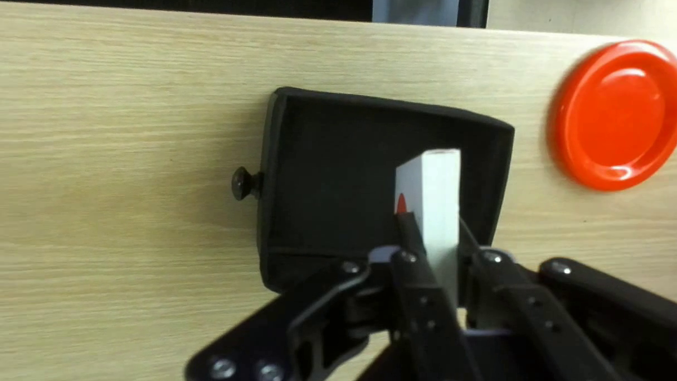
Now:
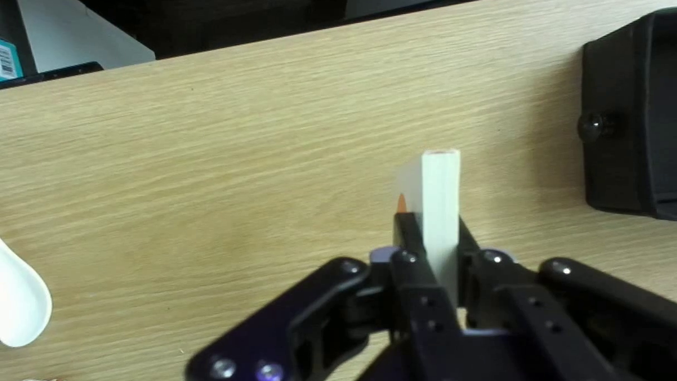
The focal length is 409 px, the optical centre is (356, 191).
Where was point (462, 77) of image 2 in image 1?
[131, 96]
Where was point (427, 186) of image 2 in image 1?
moved
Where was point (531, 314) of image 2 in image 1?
on the gripper
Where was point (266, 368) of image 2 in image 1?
on the gripper
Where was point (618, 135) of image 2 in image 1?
[263, 199]
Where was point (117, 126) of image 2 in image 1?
out of view
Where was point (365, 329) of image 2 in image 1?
on the gripper
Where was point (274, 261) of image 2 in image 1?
out of view
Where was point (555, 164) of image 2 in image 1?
[231, 203]
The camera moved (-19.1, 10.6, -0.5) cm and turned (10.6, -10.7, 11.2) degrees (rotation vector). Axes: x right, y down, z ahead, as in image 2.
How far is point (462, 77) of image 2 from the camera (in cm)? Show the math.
Same point in image 1: (131, 96)
Lens distortion: small
With the camera's turn undone = (131, 96) rotated by (-10.6, 10.7, -11.2) degrees = (219, 211)
Shift in x = 219 - 462 = -243 px
Pixels from centre = 219 - 356 = -137 px
Depth = (focal length * move right - pixels from centre * move ahead) / shift = (409 * (-19.1) - (-137) * (-0.5)) / (-243) = (-7811.9 - 68.5) / (-243) = -7880.4 / (-243) = 32.4 cm
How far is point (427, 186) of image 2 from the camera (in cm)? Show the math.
Same point in image 1: it moved, so can't triangulate
Depth ≈ 14.7 cm
